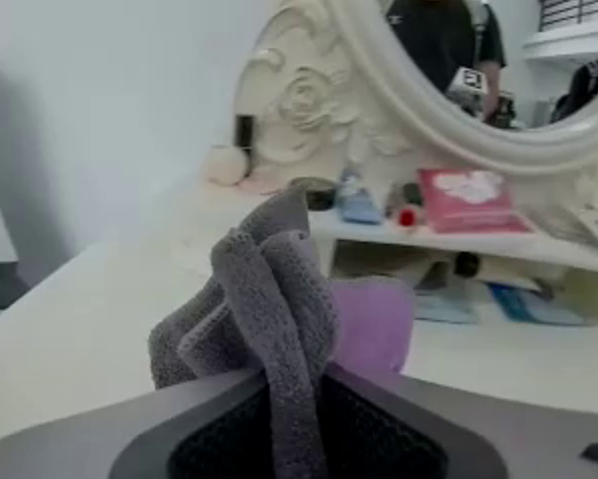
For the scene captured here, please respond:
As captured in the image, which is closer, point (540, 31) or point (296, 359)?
point (296, 359)

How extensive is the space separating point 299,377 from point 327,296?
1.11 inches

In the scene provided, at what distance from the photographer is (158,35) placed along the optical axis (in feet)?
1.112

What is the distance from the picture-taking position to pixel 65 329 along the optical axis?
235 mm

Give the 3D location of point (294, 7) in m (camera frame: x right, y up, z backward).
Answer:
(-0.004, 0.254, -0.280)

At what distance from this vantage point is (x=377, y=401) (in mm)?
78

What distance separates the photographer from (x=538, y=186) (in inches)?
13.05

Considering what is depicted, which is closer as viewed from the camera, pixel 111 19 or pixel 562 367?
pixel 562 367

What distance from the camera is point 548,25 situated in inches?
132.13

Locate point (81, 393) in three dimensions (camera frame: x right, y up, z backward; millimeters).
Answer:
(-163, -118, -189)

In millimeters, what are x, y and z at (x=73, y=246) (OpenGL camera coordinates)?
(-453, -19, -532)

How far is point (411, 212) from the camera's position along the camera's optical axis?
10.54 inches

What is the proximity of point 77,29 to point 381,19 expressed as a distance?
44.0cm

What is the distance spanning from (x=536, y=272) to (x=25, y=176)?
90.1cm

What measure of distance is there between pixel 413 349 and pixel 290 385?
21.2cm

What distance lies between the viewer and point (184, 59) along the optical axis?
352mm

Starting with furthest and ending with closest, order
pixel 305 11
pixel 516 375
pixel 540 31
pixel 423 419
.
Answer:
pixel 540 31
pixel 305 11
pixel 516 375
pixel 423 419

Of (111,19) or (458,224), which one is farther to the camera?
(111,19)

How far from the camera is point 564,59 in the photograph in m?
3.257

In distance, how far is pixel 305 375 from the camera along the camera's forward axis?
0.093m

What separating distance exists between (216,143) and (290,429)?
36.4cm

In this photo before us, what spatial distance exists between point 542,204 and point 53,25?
77.4 centimetres

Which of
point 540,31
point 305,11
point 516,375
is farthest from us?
point 540,31
